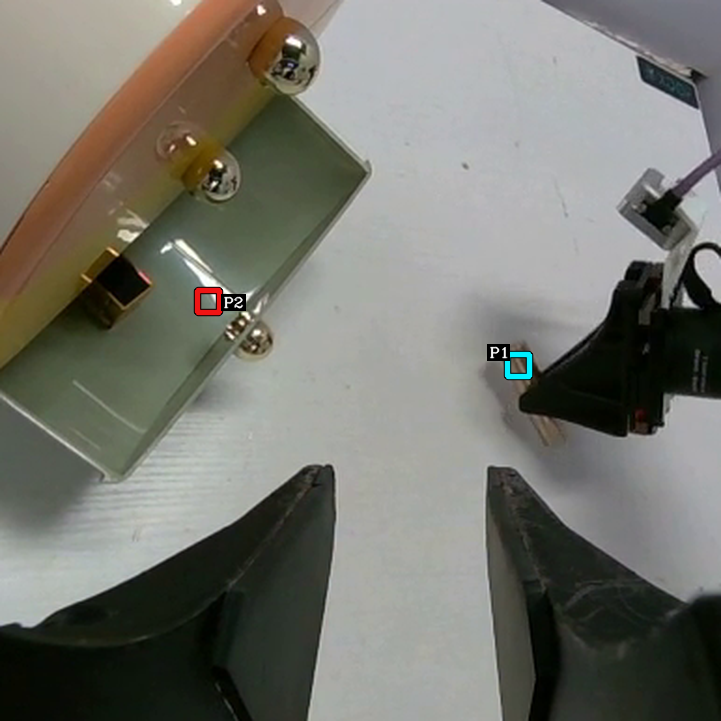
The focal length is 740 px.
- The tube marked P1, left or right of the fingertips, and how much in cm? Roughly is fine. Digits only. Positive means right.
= 7
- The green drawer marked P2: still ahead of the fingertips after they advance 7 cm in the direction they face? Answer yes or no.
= Yes
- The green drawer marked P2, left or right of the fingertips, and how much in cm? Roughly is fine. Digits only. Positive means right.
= -10
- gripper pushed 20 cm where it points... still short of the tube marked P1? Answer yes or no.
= Yes
